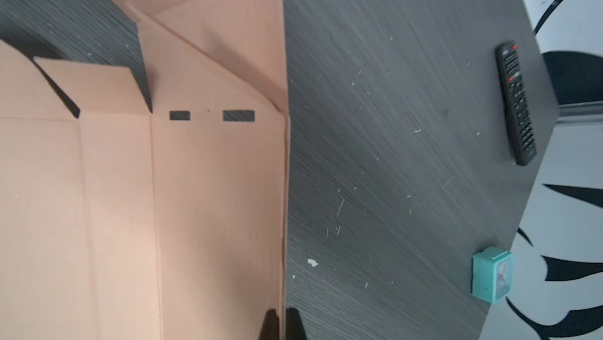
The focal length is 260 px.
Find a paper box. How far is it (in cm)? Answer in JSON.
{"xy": [104, 225], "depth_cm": 16.0}
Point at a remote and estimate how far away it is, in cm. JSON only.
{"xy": [511, 79], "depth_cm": 38.2}
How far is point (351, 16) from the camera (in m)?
0.249
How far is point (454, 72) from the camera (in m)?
0.337
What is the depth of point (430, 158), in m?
0.325
